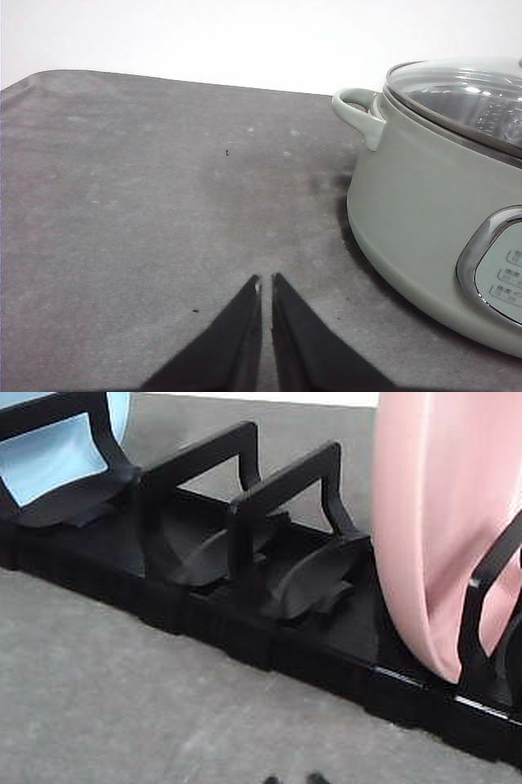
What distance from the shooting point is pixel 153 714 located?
31.0cm

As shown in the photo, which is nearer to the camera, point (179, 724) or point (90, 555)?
point (179, 724)

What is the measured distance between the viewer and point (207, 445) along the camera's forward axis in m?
0.385

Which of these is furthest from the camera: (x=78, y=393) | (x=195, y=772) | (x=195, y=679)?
(x=78, y=393)

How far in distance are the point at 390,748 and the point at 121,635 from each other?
0.478ft

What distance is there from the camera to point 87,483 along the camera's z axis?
18.12 inches

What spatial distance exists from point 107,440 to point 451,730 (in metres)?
0.296

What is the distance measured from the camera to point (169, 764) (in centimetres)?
28.6

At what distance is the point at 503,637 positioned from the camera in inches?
12.52

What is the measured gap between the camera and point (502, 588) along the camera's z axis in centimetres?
36.1

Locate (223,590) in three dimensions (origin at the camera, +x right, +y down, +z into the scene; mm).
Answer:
(-18, 1, 358)

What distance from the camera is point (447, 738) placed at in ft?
0.978

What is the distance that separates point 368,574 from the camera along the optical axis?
40.5 centimetres

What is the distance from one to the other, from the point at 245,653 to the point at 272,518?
0.093 meters

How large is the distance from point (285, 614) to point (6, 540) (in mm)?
168

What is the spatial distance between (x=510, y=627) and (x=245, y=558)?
0.416 ft

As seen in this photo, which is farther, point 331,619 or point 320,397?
point 320,397

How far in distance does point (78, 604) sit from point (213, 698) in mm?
106

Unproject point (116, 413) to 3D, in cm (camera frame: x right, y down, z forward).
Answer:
(-9.4, -11.4, 48.7)

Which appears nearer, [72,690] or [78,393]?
[72,690]

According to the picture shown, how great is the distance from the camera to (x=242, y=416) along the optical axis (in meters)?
0.653

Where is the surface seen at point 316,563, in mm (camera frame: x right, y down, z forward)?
(29, -13, 381)

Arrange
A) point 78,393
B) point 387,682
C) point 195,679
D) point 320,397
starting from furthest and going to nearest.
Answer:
point 320,397 → point 78,393 → point 195,679 → point 387,682
